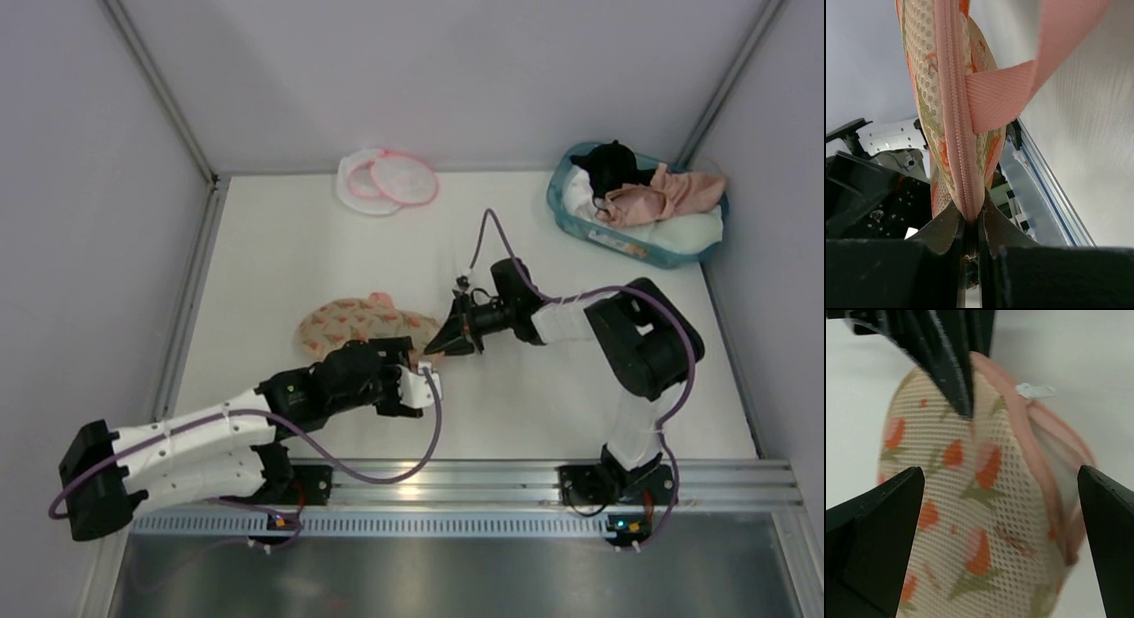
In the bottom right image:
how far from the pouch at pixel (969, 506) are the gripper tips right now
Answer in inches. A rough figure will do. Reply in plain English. The gap between the jaw tips and the pouch at pixel (969, 506) is about 1 inch.
